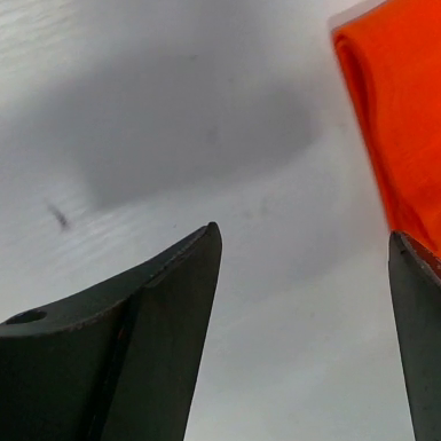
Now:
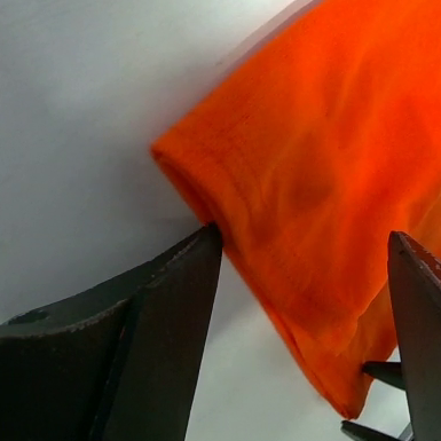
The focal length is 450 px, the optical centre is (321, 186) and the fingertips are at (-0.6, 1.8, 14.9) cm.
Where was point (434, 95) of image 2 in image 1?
out of view
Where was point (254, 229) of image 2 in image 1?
[391, 123]
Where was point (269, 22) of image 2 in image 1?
out of view
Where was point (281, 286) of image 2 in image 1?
[401, 178]
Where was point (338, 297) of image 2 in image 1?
out of view
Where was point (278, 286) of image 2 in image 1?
[399, 177]
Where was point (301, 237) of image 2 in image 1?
[425, 144]
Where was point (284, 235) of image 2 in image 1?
[412, 137]
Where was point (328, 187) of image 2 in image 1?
out of view
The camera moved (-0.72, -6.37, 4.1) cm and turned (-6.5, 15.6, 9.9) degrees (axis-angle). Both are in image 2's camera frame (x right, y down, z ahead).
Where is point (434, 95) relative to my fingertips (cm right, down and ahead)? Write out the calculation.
Same point in image 1: out of view, so can't triangulate
Depth ≈ 19.7 cm
Right of the camera = (x - centre x) * depth / focal length = (434 - 321) * 19.7 / 450 = 4.9 cm
Down from the camera = (y - centre y) * depth / focal length = (95 - 186) * 19.7 / 450 = -4.0 cm
Offset = (right, down, depth) - fingertips = (4.9, -4.0, 19.7) - (-0.6, 1.8, 14.9) = (5.5, -5.8, 4.8) cm
Is that point where the fingertips would close? no
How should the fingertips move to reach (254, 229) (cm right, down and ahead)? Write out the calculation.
Same point in image 1: (391, 123)
Lens distortion: small
Corrected for the turn = (391, 123) rotated by (6.5, -15.6, -9.9) degrees = (252, 69)
Shift in y = 69 - 229 = -160 px
Pixels from centre = 69 - 186 = -117 px
Depth = (focal length * move down - pixels from centre * move ahead) / shift = (450 * (-6.37) - (-117) * 4.1) / (-160) = (-2866.5 - (-479.7)) / (-160) = -2386.8 / (-160) = 14.9 cm
Right of the camera = (x - centre x) * depth / focal length = (254 - 321) * 14.9 / 450 = -2.2 cm
Down from the camera = (y - centre y) * depth / focal length = (229 - 186) * 14.9 / 450 = 1.4 cm
Offset = (right, down, depth) - fingertips = (-2.2, 1.4, 14.9) - (-0.6, 1.8, 14.9) = (-1.6, -0.4, 0.0) cm
Is that point where the fingertips would close? yes
